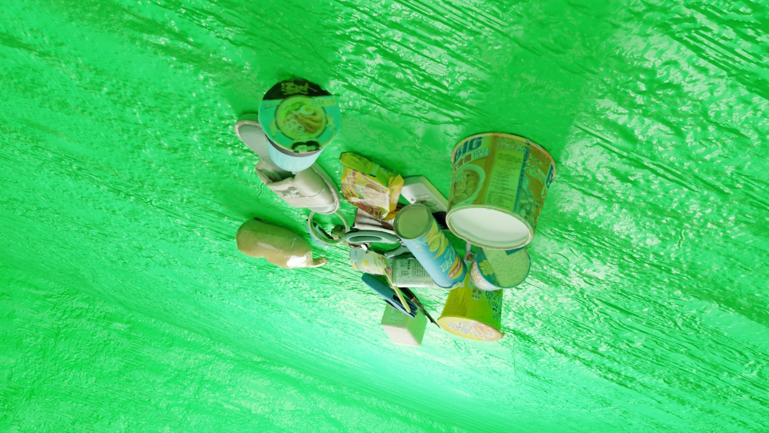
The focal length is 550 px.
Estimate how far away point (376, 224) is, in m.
1.018
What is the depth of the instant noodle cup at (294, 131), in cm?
79.6
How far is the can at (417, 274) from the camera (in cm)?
111.8
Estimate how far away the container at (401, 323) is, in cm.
146.4
